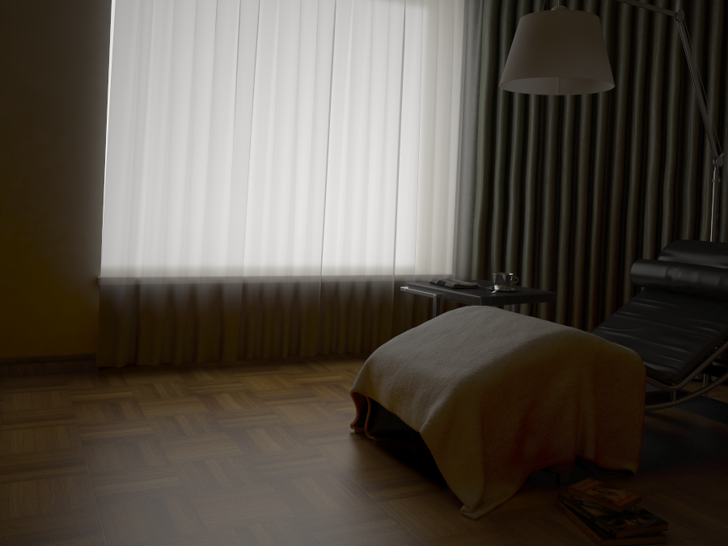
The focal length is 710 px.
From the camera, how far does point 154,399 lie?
321 cm

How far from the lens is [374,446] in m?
2.76

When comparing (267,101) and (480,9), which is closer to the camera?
(267,101)

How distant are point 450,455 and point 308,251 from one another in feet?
6.19

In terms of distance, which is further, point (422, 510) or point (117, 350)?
point (117, 350)

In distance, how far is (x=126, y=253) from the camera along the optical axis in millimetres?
3518

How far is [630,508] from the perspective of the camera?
2154 mm

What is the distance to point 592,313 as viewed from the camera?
4184 millimetres

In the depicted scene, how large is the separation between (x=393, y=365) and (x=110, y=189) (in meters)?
1.76

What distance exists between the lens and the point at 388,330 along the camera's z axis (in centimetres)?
422

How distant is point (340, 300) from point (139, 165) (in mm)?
1327

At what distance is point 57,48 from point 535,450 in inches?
110

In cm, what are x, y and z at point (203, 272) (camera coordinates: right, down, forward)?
(-83, -1, 370)

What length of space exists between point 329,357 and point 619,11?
8.53 feet

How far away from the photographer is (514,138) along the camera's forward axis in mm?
4199

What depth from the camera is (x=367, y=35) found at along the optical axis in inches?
157

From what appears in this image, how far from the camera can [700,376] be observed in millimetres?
3957

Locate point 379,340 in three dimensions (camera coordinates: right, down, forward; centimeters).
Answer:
(9, 39, 422)

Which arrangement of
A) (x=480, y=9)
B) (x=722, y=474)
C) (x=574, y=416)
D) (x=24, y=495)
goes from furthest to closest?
(x=480, y=9), (x=722, y=474), (x=574, y=416), (x=24, y=495)

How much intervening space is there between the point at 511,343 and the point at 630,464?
614 mm

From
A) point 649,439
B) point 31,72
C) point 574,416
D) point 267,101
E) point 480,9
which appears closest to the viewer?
point 574,416

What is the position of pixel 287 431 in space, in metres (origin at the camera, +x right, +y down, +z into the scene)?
(-0.30, 0.62, 2.88)
